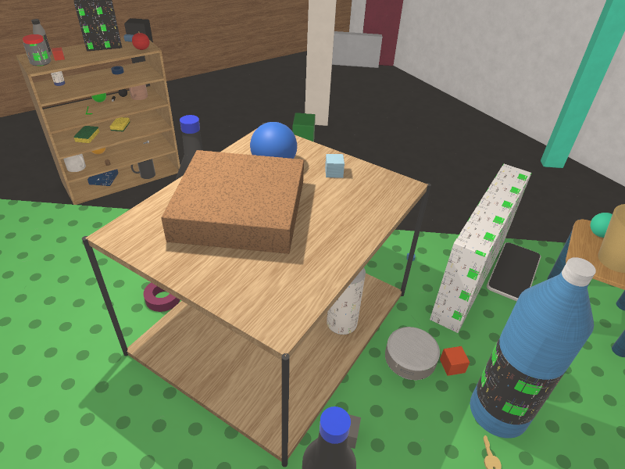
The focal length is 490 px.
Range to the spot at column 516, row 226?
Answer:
2405 millimetres.
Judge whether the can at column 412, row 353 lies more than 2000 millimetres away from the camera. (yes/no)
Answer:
No.
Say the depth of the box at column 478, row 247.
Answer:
745 millimetres.
